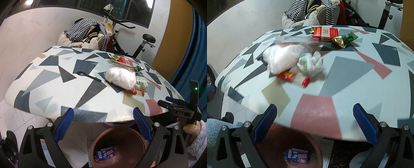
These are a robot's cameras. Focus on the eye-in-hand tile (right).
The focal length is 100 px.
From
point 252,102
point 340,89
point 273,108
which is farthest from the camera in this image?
point 252,102

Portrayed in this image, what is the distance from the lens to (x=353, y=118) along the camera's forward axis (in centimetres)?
13.0

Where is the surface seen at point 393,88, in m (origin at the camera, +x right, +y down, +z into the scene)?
(0.170, 0.013, 0.141)

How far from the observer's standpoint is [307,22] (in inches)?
26.46

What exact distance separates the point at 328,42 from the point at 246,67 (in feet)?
1.082

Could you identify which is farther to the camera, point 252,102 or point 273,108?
point 252,102

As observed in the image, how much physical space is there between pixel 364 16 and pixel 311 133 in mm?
1436

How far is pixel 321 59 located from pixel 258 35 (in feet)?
3.823

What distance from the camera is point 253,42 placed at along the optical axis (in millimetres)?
542

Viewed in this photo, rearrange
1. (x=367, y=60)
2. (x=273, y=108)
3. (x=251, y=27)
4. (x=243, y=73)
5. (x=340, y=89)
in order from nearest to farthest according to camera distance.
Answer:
(x=273, y=108) < (x=340, y=89) < (x=367, y=60) < (x=243, y=73) < (x=251, y=27)

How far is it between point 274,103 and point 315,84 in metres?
0.091

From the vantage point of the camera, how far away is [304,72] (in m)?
0.198

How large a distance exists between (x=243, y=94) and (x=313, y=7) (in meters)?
0.841

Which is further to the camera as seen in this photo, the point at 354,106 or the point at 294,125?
the point at 294,125

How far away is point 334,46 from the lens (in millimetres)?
288

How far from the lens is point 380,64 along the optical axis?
0.194 metres

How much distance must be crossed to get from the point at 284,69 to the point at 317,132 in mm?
146

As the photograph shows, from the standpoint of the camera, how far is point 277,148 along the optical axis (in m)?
0.367

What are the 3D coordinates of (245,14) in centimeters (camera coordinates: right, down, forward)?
(-78.4, -78.8, 69.1)

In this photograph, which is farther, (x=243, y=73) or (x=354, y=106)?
(x=243, y=73)

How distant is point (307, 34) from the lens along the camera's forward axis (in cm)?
42.1

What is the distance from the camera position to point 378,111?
12.5 cm

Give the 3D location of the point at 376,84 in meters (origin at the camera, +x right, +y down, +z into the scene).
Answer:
(0.134, 0.003, 0.159)
